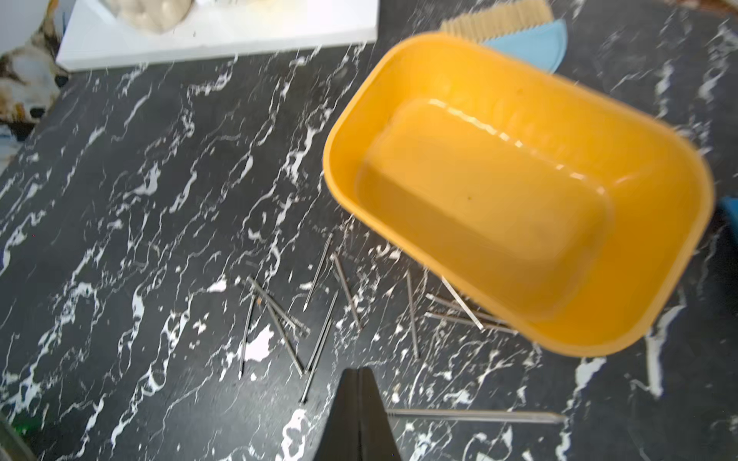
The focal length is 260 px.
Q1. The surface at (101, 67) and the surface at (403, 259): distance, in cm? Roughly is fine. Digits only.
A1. 51

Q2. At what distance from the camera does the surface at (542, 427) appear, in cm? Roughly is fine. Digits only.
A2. 20

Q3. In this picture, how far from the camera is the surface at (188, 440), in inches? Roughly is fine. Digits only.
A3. 10

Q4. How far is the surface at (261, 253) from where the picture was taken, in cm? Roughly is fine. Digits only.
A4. 28

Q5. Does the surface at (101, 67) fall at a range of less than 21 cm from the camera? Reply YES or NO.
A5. NO

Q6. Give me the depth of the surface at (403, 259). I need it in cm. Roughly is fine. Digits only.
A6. 25

